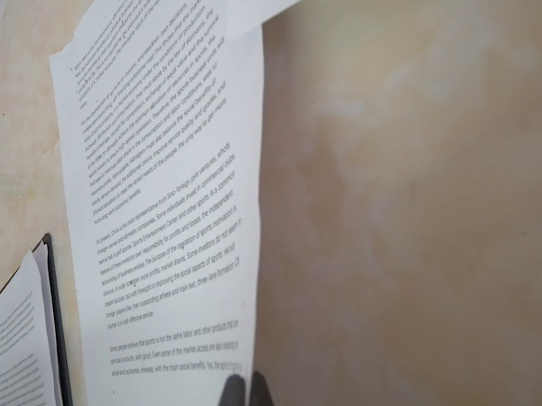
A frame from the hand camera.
whether point (420, 266) is farther from the viewer than point (298, 228)
Return a boolean.
Answer:
False
Say the depth of point (202, 35).
Answer:
~6.4 inches.
Tell me: point (24, 346) or point (211, 379), which is nearer the camera?
Answer:
Point (211, 379).
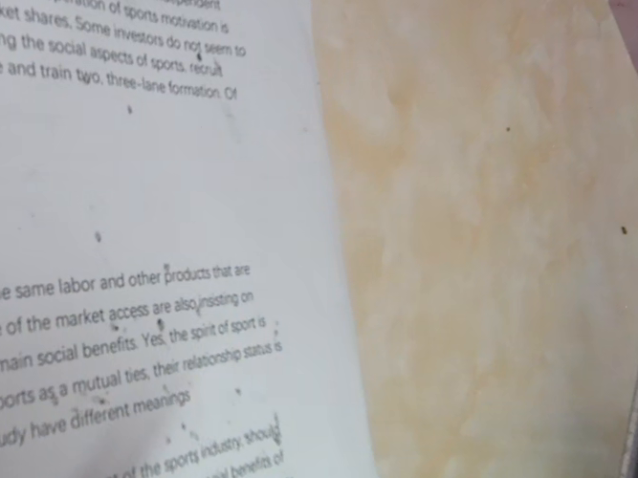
whether point (351, 309) is farther from the viewer than point (182, 234)
Return a boolean.
Answer:
True
Say the depth of point (146, 252).
Answer:
~5.4 inches.
Tell me: point (364, 135) or point (171, 379), which is nearer the camera?
Answer:
Point (171, 379).
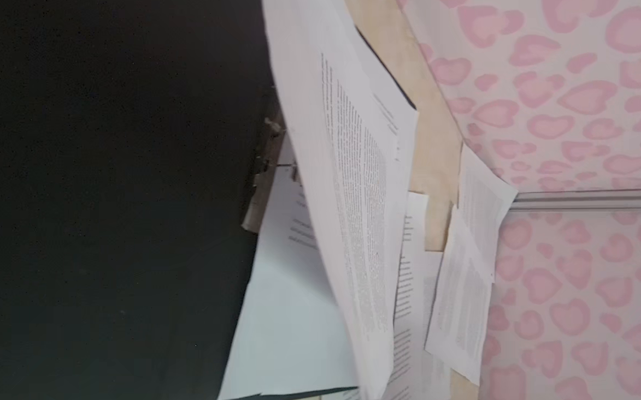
whether point (90, 240) is farther from the viewer than point (447, 96)
Return a boolean.
Answer:
False
Say the depth of point (37, 395).
Answer:
~6.4 inches.
Tell me: point (146, 165) or point (563, 121), which is nearer the camera?
Answer:
Point (146, 165).
